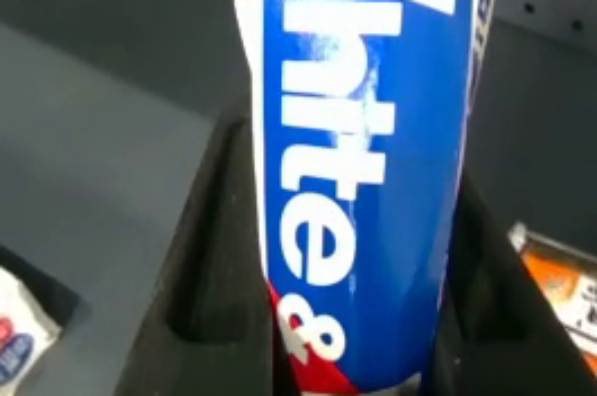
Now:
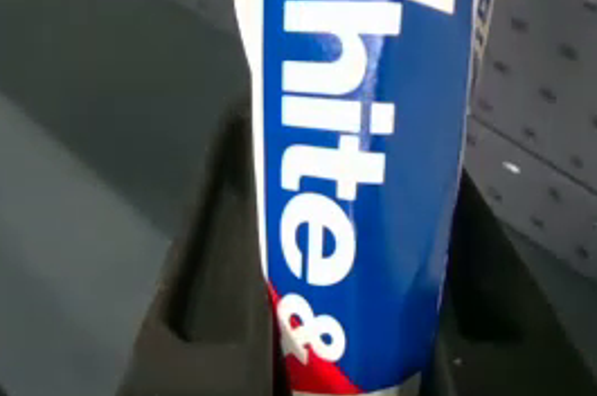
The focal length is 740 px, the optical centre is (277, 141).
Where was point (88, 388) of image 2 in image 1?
[76, 223]
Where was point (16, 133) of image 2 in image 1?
out of view
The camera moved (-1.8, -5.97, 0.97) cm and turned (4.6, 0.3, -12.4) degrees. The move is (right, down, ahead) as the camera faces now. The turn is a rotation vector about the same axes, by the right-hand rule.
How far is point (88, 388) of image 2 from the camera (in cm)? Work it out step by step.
In image 1: (76, 223)
Lens distortion: small
With the camera's turn undone = (76, 223) rotated by (-4.6, -0.3, 12.4) degrees = (50, 237)
Parallax in y = 237 - 388 = -151 px
Pixels from centre = 237 - 141 = 96 px
Depth = (focal length * move down - pixels from centre * move ahead) / parallax = (740 * (-5.97) - 96 * 0.97) / (-151) = (-4417.8 - 93.12) / (-151) = -4510.92 / (-151) = 29.9 cm
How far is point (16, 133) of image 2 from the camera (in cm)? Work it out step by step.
In image 1: out of view, so can't triangulate
Depth ≈ 38.5 cm
